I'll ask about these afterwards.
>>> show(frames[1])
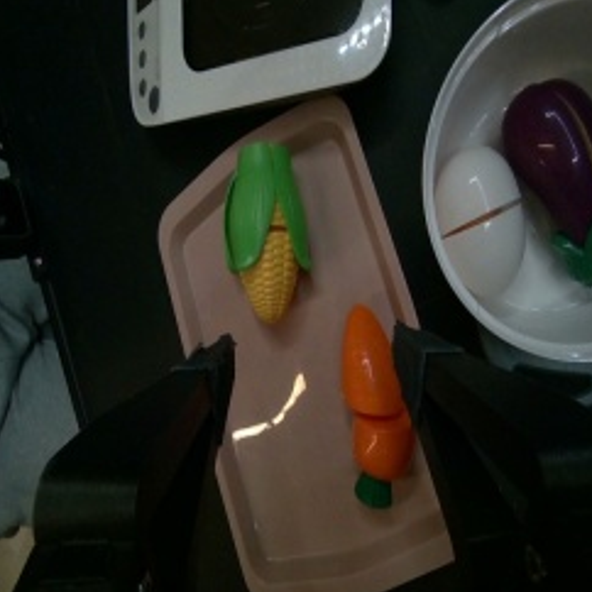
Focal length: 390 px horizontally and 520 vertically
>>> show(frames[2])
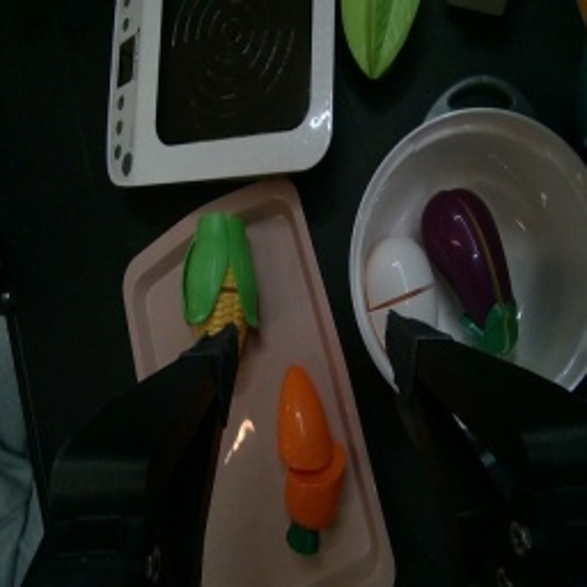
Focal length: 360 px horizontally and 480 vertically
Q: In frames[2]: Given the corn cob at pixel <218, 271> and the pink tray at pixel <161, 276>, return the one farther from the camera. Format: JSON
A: {"result": "pink tray"}
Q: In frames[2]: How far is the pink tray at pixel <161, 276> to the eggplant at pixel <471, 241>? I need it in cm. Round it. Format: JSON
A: {"result_cm": 22}
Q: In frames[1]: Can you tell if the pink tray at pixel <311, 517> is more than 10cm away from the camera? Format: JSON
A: {"result": true}
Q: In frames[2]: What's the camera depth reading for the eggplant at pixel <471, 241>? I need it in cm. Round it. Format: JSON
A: {"result_cm": 19}
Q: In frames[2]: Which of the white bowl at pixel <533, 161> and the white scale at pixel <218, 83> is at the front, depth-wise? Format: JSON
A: {"result": "white bowl"}
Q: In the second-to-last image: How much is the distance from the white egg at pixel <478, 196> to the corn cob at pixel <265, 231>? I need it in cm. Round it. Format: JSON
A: {"result_cm": 11}
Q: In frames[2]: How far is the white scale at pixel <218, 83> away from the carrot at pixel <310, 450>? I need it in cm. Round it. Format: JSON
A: {"result_cm": 19}
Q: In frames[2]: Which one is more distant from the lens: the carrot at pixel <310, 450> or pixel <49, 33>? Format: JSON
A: {"result": "pixel <49, 33>"}
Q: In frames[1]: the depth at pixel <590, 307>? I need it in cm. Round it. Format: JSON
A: {"result_cm": 18}
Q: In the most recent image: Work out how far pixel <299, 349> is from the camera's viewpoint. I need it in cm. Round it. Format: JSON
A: {"result_cm": 24}
